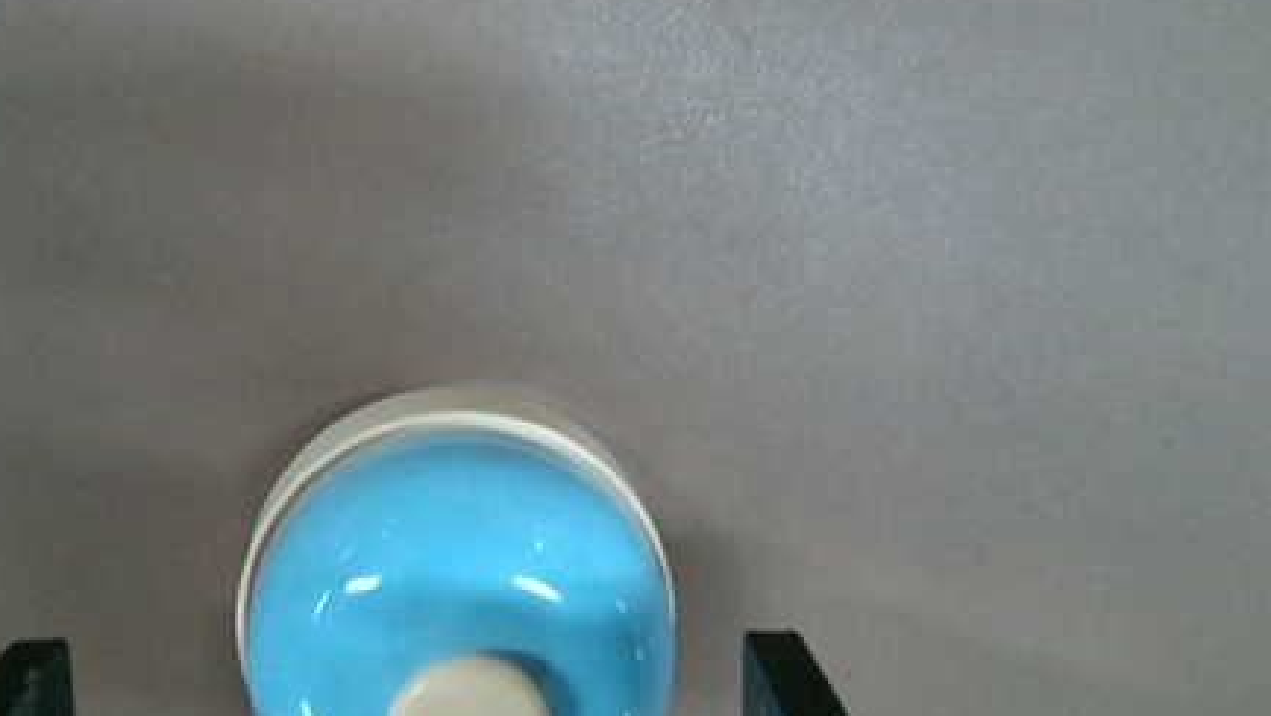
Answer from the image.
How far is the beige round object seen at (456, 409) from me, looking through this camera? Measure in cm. 16.8 cm
